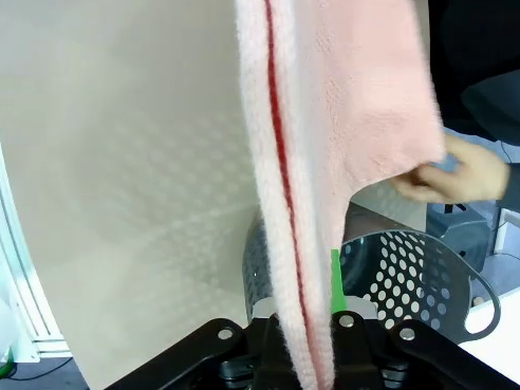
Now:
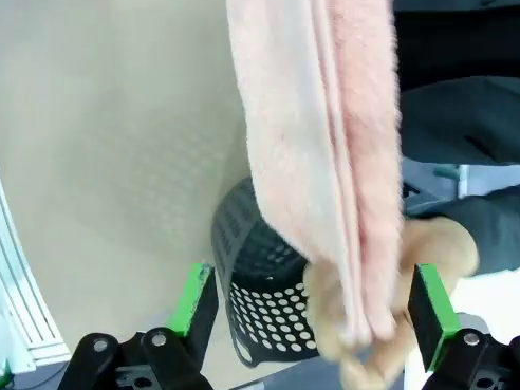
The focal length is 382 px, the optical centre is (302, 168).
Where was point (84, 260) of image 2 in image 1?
[95, 271]
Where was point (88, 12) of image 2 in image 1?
out of view
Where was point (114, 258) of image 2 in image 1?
[129, 272]
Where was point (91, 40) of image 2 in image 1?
[118, 24]
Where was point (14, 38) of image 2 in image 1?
[29, 16]
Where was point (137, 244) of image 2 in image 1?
[156, 261]
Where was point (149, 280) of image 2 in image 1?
[166, 299]
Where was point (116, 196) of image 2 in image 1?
[136, 206]
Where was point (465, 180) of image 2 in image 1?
hidden
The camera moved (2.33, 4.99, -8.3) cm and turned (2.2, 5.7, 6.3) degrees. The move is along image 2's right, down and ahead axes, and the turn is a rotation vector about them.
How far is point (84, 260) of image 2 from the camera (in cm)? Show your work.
In image 1: (95, 271)
Lens distortion: too large to triangulate
Depth: about 50.3 cm
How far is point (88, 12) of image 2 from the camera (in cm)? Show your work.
In image 1: out of view, so can't triangulate
Depth: about 44.3 cm
